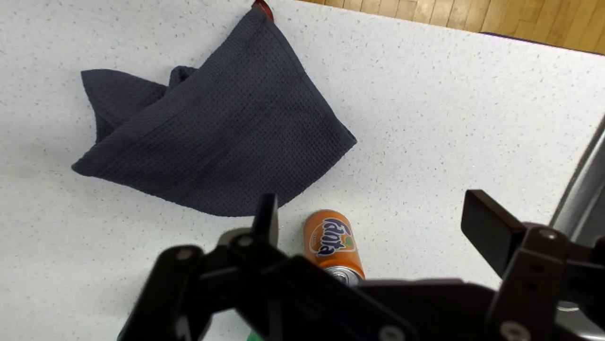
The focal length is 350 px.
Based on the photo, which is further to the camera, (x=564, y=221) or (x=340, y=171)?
(x=564, y=221)

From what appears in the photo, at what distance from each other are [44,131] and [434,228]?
1.457 ft

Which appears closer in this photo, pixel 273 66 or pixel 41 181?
pixel 273 66

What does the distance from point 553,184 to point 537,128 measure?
0.077 metres

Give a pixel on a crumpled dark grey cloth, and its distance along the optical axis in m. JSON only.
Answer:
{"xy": [222, 128], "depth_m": 0.319}

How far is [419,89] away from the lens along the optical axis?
13.88 inches

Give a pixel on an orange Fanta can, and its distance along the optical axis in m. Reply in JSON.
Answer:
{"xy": [331, 239], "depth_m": 0.351}

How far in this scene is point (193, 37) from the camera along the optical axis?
1.087 feet

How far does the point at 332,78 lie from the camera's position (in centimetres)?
34.8

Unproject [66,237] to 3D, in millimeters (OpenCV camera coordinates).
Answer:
(-283, 80, 413)

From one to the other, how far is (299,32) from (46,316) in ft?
1.585

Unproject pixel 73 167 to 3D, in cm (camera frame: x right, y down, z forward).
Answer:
(-20.1, -0.3, 30.2)

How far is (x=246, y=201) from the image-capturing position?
0.350 m

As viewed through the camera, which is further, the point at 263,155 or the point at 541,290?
the point at 263,155

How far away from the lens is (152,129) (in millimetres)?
303

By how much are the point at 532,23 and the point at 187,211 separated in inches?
52.98

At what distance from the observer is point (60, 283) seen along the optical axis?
0.437 meters

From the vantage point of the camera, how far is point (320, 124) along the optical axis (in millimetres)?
337

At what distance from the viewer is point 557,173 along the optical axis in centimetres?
39.0
